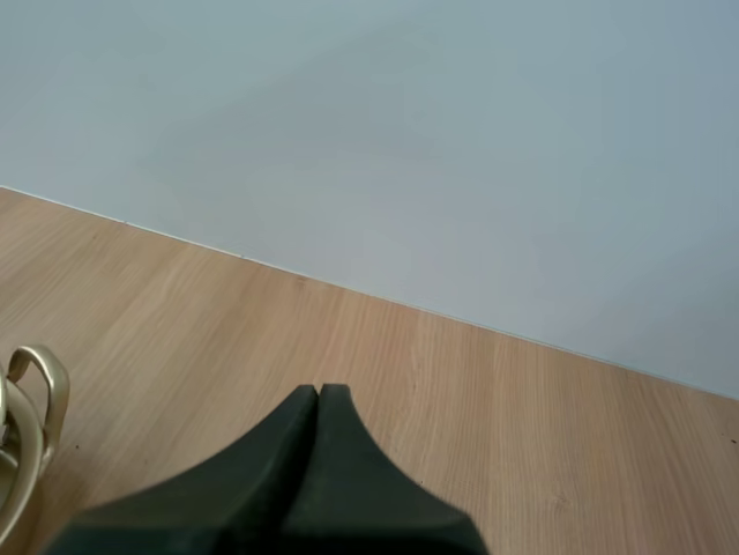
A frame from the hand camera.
What is the distance between the camera and pixel <144, 285>? No need to be exact. Tell me briefly.

The estimated depth of pixel <144, 285> from the camera is 44 centimeters.

Has pixel <410, 231> got more than 27 centimeters of space between it and the camera?

Yes.

Give me the depth of pixel <471, 468>. No need to be exact. Tell me briefly.

Pixel <471, 468> appears at a camera distance of 36 centimeters.

Is pixel <273, 238> more remote from the camera than pixel <592, 113>?

Yes.

